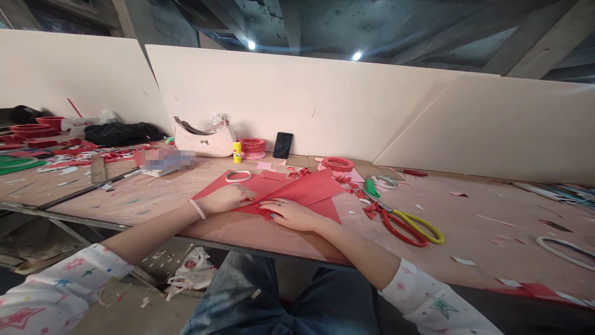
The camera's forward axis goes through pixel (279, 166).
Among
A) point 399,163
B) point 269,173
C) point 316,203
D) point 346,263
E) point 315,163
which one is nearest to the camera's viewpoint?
point 346,263

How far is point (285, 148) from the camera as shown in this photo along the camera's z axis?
70.0 cm

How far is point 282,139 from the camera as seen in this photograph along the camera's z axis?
69.4cm

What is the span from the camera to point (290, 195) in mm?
426

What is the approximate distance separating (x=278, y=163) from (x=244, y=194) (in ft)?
1.09

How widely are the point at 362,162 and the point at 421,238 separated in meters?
0.49

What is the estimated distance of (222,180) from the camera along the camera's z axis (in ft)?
1.55

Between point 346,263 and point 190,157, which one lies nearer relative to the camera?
point 346,263

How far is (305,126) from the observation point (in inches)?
26.43

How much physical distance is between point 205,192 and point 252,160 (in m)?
0.29

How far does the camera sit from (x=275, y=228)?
0.31m

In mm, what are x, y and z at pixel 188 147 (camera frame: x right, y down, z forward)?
(-375, -101, 599)

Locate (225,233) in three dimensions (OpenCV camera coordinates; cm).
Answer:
(-10.9, 18.1, 29.3)

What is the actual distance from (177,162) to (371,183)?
0.73 meters

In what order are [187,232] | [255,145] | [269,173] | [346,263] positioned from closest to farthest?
[346,263] < [187,232] < [269,173] < [255,145]

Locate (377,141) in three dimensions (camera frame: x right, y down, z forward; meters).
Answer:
(0.448, -0.150, 0.668)

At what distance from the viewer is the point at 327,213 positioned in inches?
15.09

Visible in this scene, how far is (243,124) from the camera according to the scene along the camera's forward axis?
0.69 metres

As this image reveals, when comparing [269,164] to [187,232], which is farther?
[269,164]

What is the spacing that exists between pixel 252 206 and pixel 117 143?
756mm

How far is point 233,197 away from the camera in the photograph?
31.5cm

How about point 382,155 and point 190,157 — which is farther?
point 382,155

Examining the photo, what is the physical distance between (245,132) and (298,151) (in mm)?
291
